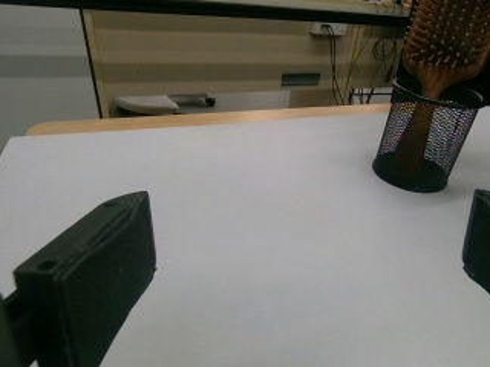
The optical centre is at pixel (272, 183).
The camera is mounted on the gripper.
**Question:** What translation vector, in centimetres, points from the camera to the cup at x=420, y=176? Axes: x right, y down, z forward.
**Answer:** 15.1, -0.7, 34.0

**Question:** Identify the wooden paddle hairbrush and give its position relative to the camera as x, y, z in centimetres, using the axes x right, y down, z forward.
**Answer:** 17.3, -14.6, 31.8

